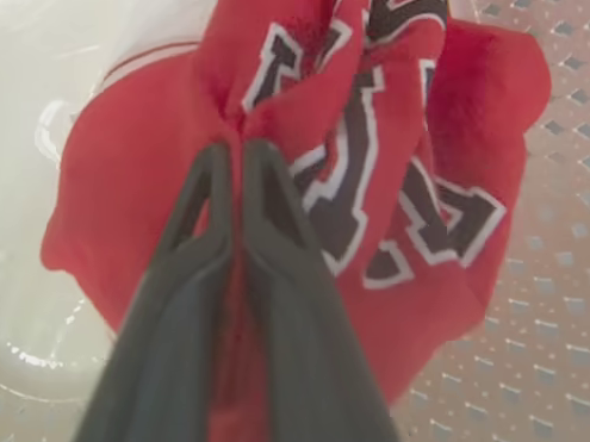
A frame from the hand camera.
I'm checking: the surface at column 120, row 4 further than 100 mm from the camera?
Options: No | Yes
Yes
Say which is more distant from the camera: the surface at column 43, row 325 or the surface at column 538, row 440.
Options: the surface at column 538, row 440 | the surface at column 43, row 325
the surface at column 43, row 325
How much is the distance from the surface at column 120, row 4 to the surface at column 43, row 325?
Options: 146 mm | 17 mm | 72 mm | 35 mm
146 mm
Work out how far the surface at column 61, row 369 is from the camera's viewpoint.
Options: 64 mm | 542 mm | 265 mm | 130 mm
265 mm
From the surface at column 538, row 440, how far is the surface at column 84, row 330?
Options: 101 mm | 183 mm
183 mm
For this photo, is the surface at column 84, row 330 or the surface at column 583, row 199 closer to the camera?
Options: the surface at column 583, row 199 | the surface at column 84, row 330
the surface at column 583, row 199
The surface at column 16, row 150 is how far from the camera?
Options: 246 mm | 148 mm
246 mm
